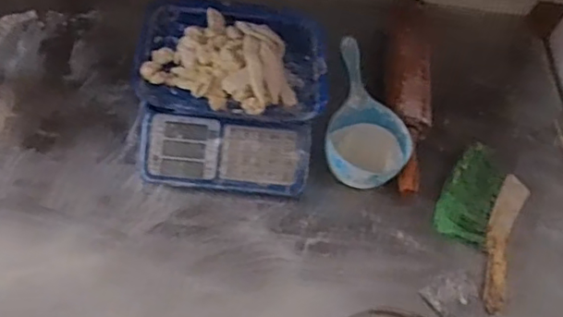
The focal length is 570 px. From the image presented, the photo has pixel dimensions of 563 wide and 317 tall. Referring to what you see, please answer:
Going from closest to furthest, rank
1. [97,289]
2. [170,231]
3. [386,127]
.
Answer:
1. [97,289]
2. [170,231]
3. [386,127]

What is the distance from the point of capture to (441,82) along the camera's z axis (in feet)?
3.575

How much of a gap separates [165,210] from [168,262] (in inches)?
3.38

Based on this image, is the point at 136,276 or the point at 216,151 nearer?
the point at 136,276

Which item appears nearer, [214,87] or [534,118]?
[214,87]

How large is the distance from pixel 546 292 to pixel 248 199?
451 millimetres

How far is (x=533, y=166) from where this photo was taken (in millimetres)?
1003

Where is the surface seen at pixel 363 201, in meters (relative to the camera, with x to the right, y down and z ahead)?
(0.126, 0.069, 0.910)

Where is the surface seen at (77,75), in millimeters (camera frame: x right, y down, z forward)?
(-356, -145, 968)

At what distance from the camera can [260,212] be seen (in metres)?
0.860

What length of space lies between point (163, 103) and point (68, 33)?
0.317 meters

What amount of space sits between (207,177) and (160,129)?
0.102 m

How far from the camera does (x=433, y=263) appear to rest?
86.7 centimetres

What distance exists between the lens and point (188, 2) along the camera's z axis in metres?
0.950

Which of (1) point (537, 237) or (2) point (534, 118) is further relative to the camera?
(2) point (534, 118)

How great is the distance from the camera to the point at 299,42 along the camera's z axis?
0.955 meters

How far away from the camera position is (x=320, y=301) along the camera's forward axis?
0.802m

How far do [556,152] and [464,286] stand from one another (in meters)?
0.322

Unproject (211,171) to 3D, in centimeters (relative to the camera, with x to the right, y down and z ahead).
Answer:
(-10.7, 2.0, 85.1)

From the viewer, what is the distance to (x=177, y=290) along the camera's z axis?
0.772m

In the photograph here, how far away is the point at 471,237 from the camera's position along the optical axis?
89.1 cm

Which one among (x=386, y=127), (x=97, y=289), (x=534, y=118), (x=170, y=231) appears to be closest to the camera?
(x=97, y=289)

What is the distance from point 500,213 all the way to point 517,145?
170 millimetres
